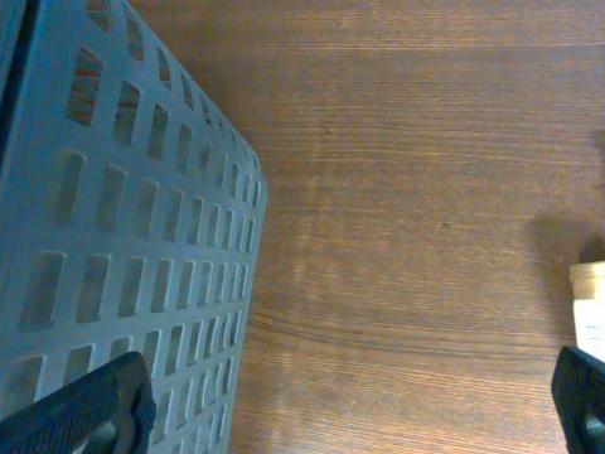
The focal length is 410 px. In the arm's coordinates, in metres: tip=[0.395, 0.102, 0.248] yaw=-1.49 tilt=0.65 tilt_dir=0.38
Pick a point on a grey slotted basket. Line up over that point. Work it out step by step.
Grey slotted basket: at (110, 270)
Spot straight below the gripper: (418, 316)
Gap right in the picture: about -0.115 m
Gap up in the picture: about 0.026 m
Picture right, in the arm's axes = (cos(yaw), sin(yaw)) = (cos(-1.49), sin(-1.49)) = (0.081, -0.997)
Picture up, in the arm's axes = (-sin(yaw), cos(yaw)) = (0.997, 0.081)
Move = gap right * picture right + gap up * picture up = -0.115 * (0.081, -0.997) + 0.026 * (0.997, 0.081) = (0.017, 0.117) m
New position = tip + move = (0.395, 0.102) + (0.017, 0.117) = (0.412, 0.219) m
Length of the move = sqrt(0.017^2 + 0.117^2) = 0.118 m
Lined up before moving (within 0.02 m)? 0.118 >= 0.02, so no
